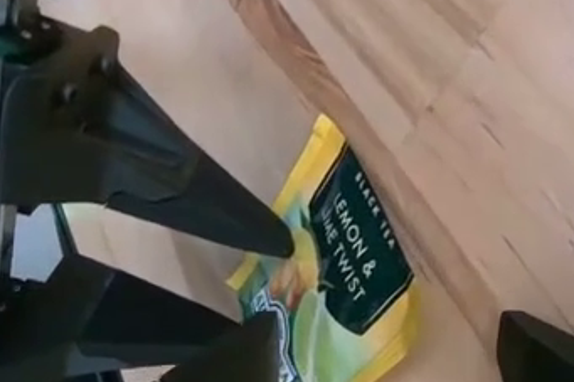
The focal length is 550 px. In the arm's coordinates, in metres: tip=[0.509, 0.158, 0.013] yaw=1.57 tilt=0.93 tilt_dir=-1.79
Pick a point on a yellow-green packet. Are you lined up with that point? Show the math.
Yellow-green packet: pixel (339, 290)
Spot straight below the gripper: (435, 321)
Offset right in the picture ≈ -0.029 m
Offset up in the picture ≈ 0.000 m
Picture right, in the arm's axes = (cos(yaw), sin(yaw)) = (cos(1.57), sin(1.57)) = (0.001, 1.000)
Picture up, in the arm's axes = (-sin(yaw), cos(yaw)) = (-1.000, 0.001)
Move = offset right × picture right + offset up × picture up = -0.029 × (0.001, 1.000) + 0.000 × (-1.000, 0.001) = (0.000, -0.029) m
New position = tip + move = (0.509, 0.158) + (0.000, -0.029) = (0.509, 0.129) m
Length of the move = √(0.000² + (-0.029)²) = 0.029 m
Lined up (within 0.02 m)? 0.029 ≥ 0.02, so no
